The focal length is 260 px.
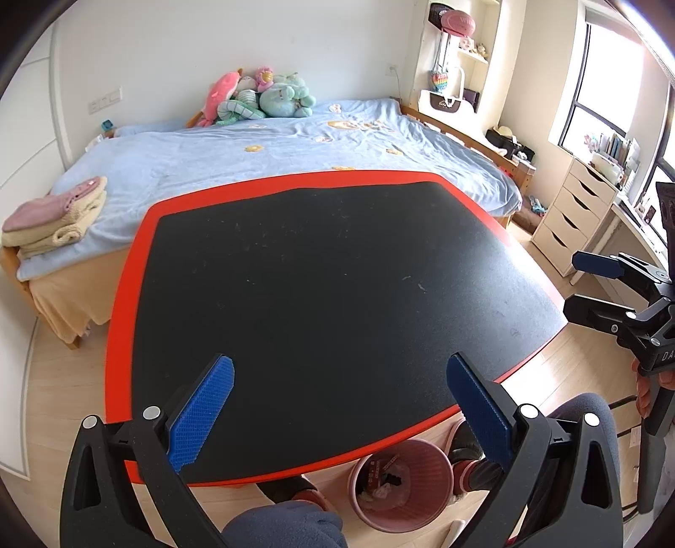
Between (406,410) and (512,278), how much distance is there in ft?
1.02

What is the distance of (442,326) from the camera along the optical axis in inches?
12.00

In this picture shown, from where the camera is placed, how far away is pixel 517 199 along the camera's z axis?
811 mm

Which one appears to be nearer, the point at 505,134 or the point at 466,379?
the point at 466,379

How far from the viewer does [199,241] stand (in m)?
0.36

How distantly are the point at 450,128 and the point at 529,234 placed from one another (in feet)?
3.06

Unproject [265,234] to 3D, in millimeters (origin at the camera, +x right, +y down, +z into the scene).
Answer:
(-117, -80, 385)

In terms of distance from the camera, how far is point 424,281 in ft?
1.16

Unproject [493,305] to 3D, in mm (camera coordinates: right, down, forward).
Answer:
(225, 30, 336)

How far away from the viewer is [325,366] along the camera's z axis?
0.26m

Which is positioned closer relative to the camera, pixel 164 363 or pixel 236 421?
pixel 236 421

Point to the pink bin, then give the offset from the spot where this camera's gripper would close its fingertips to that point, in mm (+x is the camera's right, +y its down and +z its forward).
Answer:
(403, 485), offset (158, 469, 368)

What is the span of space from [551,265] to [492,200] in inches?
35.75

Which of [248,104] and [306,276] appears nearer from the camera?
[306,276]

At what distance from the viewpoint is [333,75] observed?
1.21 m

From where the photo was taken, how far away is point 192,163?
70.2cm

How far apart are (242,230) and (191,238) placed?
88 millimetres

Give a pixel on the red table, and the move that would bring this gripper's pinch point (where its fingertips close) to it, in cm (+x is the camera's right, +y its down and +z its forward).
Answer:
(122, 321), offset (-28.8, 1.2, 12.2)

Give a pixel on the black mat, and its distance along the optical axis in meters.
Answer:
[338, 304], 0.313 meters

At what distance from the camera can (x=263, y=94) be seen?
3.320 feet
